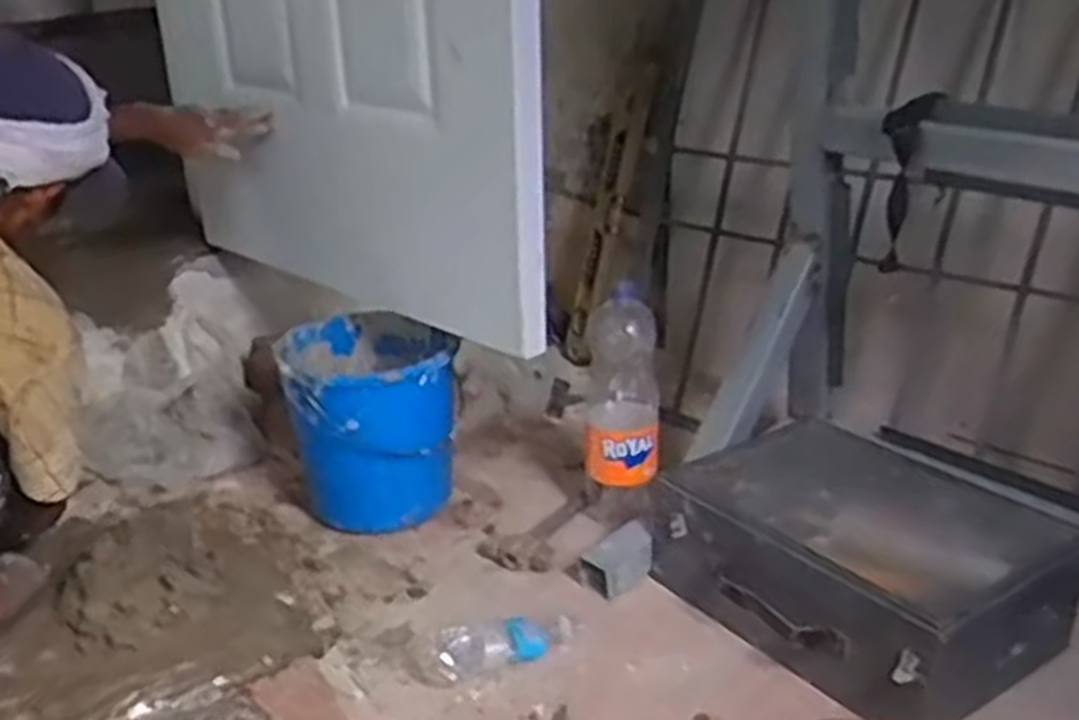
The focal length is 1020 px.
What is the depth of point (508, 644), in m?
1.16
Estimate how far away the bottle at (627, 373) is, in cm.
141.3
